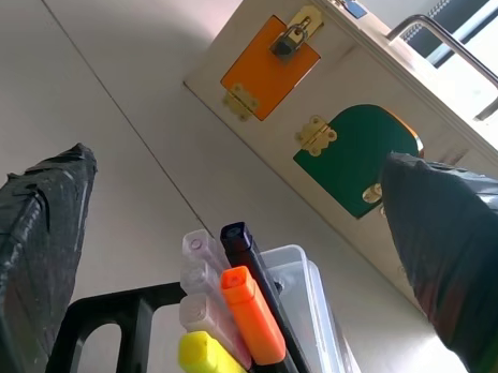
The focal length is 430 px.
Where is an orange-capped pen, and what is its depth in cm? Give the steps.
Position in the image: (248, 298)
Opposite edges: (228, 269), (275, 362)
Size in the image = √((275 - 228)² + (362 - 269)²) = 104 px
Real size ≈ 2.7 cm
Distance from the camera = focal length · real size / size in the image = 430 · 2.7 / 104 = 11.2 cm
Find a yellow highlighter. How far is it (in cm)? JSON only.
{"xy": [208, 356], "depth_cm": 9.6}
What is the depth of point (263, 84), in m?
0.317
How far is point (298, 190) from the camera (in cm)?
33.0
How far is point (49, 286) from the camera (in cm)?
7.2
